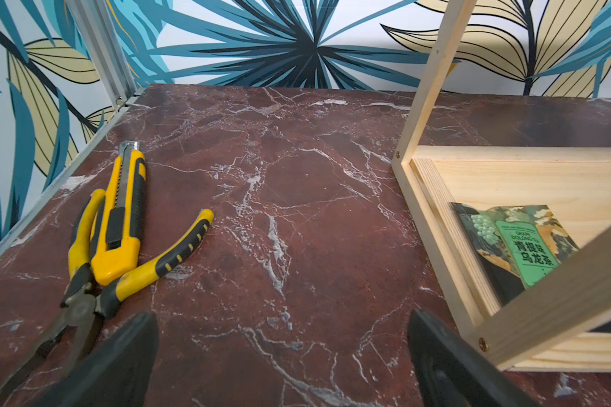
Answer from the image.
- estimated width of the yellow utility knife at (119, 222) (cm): 3.7
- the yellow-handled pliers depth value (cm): 17.3
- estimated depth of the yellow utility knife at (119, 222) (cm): 21.2
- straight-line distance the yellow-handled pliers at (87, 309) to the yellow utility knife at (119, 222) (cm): 6.0
